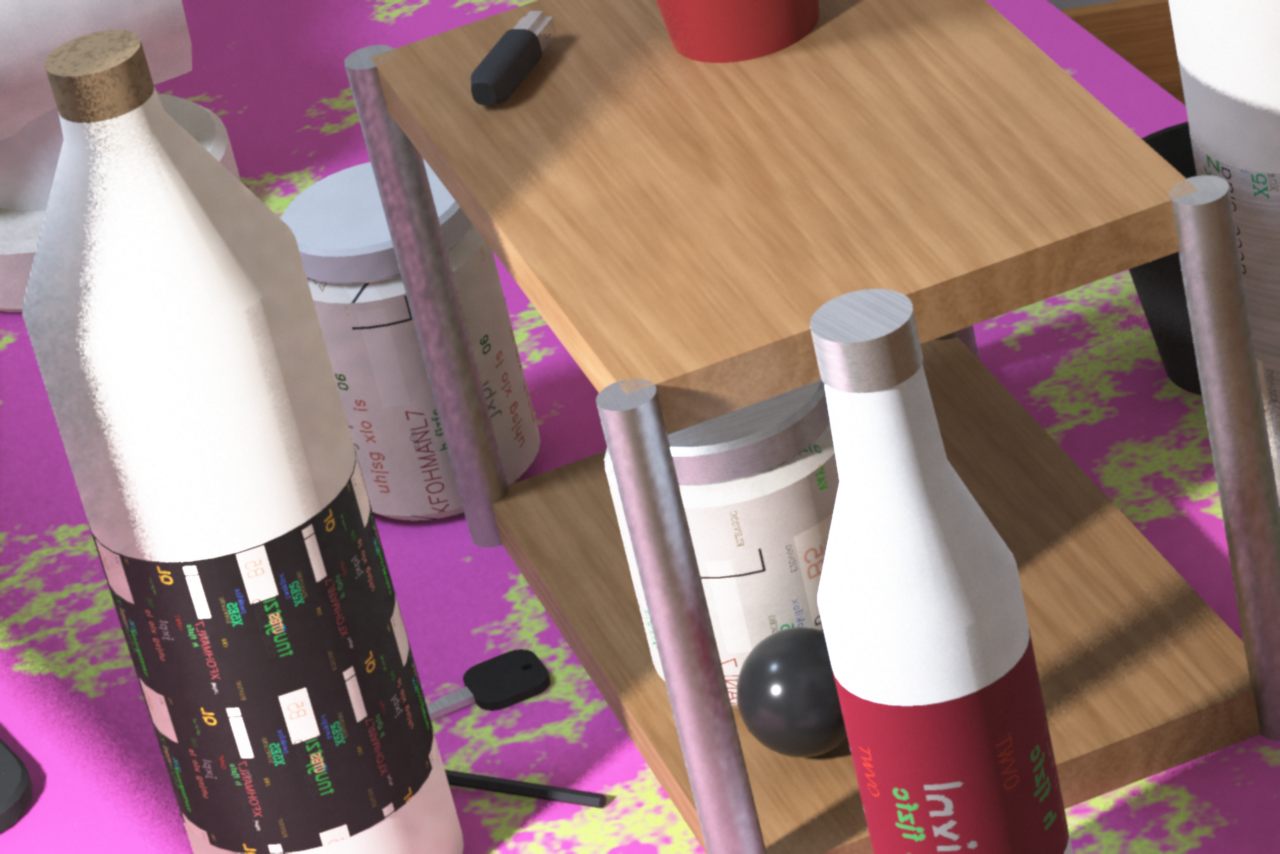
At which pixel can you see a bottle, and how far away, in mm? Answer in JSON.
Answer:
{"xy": [224, 486], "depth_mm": 1383}

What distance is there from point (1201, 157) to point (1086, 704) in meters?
0.186

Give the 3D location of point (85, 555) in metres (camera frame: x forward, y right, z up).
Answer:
(1.723, -0.213, -0.049)

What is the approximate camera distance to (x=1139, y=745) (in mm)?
1452

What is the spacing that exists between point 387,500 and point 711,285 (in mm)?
335

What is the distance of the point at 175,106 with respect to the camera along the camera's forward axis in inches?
77.61

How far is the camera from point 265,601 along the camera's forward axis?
4.608 feet

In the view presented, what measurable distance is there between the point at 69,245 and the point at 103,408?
51mm

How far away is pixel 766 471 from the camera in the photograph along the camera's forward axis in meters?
1.461

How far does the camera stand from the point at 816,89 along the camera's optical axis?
1.480 metres

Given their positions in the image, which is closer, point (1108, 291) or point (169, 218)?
point (169, 218)

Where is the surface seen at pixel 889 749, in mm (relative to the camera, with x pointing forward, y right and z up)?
(1331, 74, -96)

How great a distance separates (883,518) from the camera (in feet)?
4.262

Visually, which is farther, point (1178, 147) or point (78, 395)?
point (1178, 147)

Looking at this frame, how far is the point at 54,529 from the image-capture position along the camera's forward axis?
1745 millimetres

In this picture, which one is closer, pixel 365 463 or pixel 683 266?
pixel 683 266

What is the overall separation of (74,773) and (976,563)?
0.422 metres

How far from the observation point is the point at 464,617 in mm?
1628
